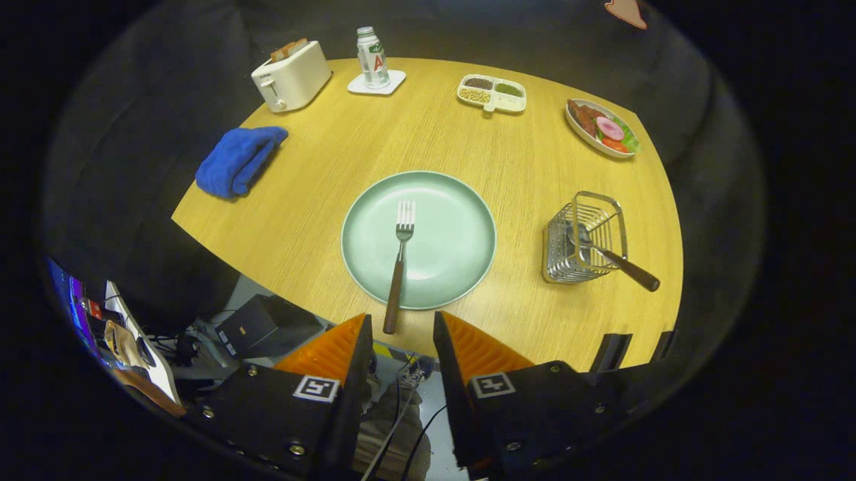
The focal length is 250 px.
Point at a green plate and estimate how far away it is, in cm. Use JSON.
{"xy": [451, 241], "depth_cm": 33.5}
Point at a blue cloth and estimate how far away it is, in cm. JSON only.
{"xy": [238, 160], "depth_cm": 38.9}
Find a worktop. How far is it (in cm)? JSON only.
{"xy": [331, 158], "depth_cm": 44.5}
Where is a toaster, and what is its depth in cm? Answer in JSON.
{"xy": [290, 76], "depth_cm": 45.0}
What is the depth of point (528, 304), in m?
0.275
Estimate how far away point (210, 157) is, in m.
0.420
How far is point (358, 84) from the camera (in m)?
0.560
